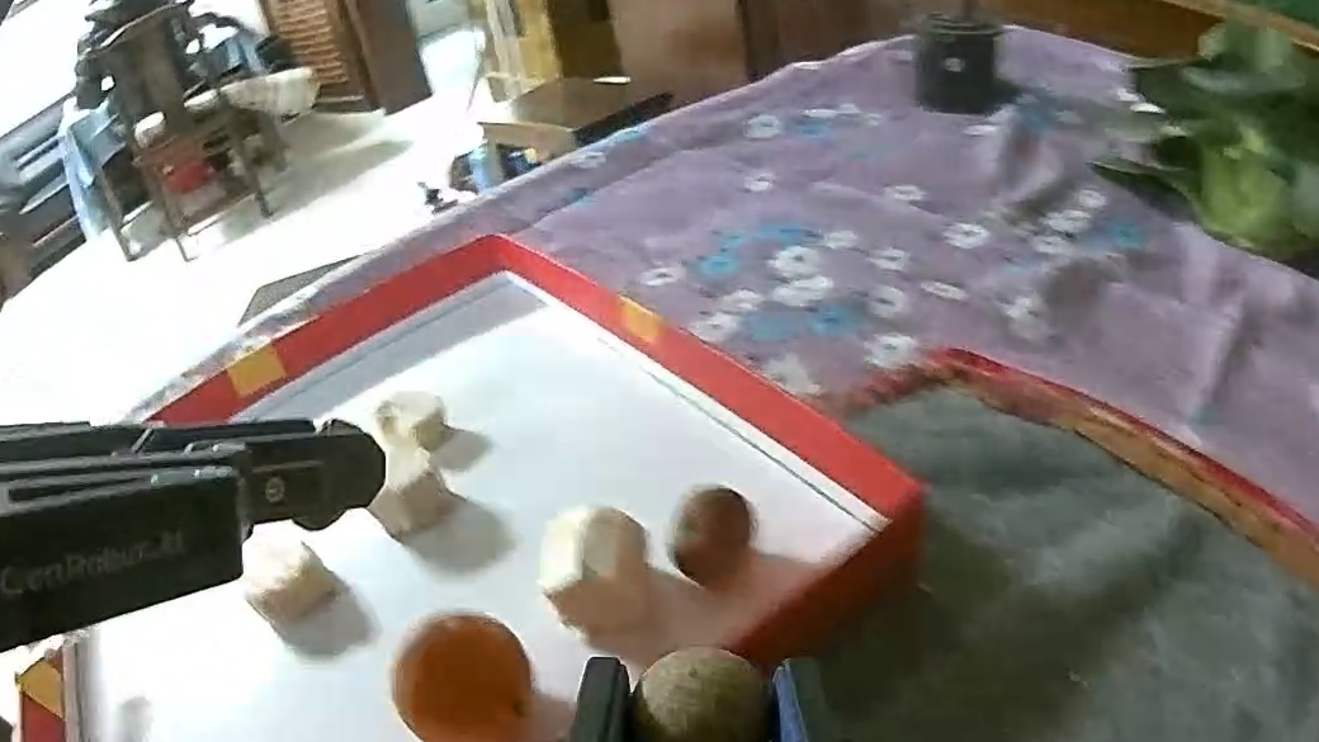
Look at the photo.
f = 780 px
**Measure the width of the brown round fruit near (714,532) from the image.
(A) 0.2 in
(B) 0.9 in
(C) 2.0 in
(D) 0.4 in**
(B)

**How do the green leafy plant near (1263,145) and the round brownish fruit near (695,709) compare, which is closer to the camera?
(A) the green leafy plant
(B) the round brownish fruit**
(B)

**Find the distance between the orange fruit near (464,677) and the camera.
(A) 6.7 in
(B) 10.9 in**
(A)

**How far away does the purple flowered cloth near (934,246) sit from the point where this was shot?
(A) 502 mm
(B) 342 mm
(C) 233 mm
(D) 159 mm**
(B)

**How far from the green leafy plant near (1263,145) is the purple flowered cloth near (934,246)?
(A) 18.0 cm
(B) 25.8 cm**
(A)

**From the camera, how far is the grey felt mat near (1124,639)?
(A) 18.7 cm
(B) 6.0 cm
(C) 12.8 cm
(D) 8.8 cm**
(A)

